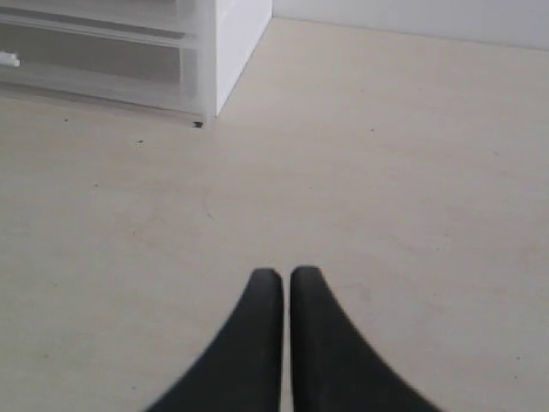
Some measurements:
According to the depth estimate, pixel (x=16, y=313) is 0.331 m from the camera.
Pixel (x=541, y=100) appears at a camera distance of 0.540 m.
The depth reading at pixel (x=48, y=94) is 0.499 m.
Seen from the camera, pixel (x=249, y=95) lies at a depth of 0.522 m.
